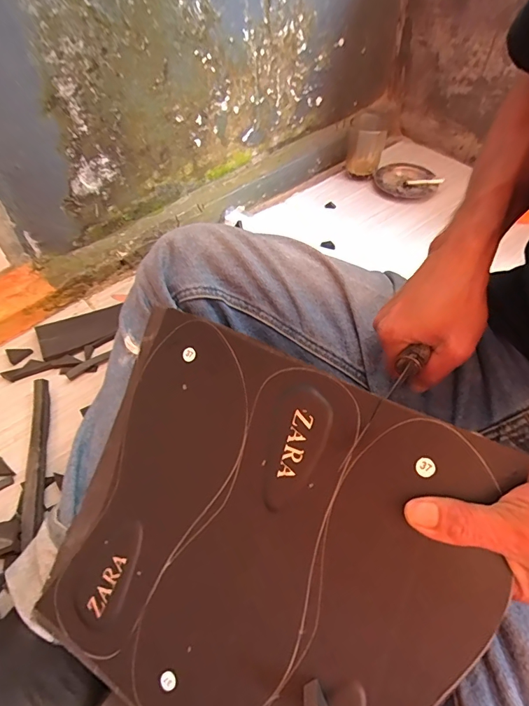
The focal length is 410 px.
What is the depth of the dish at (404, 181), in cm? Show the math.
Edges: (373, 177), (443, 181)
Real size ~ 13.6 cm
Size in the image = sqrt((443 - 373)**2 + (181 - 177)**2) = 70 px
Depth = focal length * real size / size in the image = 410 * 13.6 / 70 = 79.7 cm
